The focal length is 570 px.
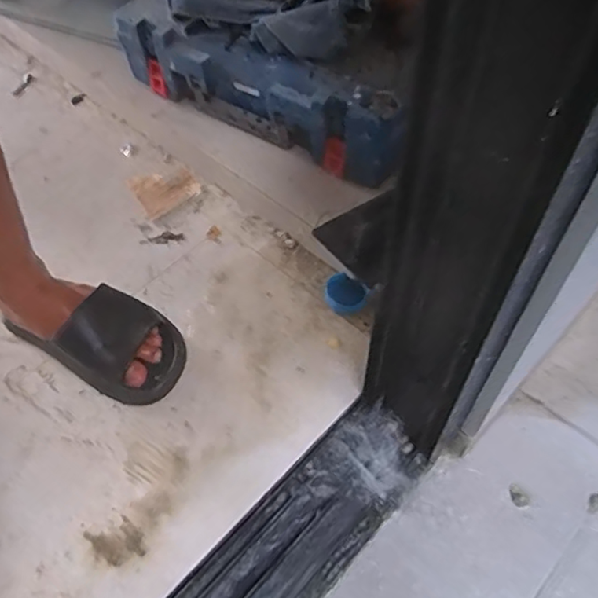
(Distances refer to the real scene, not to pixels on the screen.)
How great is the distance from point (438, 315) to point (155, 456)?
373 millimetres

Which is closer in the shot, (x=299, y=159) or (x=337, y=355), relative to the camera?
(x=337, y=355)

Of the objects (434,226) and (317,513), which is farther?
(317,513)

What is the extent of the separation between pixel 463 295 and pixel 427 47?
18.5 cm

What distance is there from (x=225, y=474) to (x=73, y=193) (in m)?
0.538

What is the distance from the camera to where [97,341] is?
696 millimetres

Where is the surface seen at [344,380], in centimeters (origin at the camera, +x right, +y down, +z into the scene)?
(5.6, 10.1, 70.7)

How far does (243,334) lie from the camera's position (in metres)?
0.747

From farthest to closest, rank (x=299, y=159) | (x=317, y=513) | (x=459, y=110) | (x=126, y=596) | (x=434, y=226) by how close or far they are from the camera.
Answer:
(x=299, y=159)
(x=317, y=513)
(x=126, y=596)
(x=434, y=226)
(x=459, y=110)

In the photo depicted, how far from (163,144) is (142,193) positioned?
0.342 feet

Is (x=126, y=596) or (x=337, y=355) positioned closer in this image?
(x=126, y=596)

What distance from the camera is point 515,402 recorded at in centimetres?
75.1

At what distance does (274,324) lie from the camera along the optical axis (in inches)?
29.76

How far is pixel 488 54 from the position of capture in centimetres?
29.9

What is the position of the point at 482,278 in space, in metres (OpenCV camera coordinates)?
(0.129, -0.014, 0.406)

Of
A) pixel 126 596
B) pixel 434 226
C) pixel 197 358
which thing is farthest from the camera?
pixel 197 358

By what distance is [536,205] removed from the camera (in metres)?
0.335

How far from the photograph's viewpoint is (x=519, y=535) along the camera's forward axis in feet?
2.160

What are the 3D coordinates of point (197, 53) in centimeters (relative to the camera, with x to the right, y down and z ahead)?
(-15.0, -36.2, 83.3)

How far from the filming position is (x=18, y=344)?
74.8 centimetres

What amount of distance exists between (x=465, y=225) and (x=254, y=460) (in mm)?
392

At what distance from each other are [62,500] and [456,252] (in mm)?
507

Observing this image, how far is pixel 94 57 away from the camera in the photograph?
101.0cm
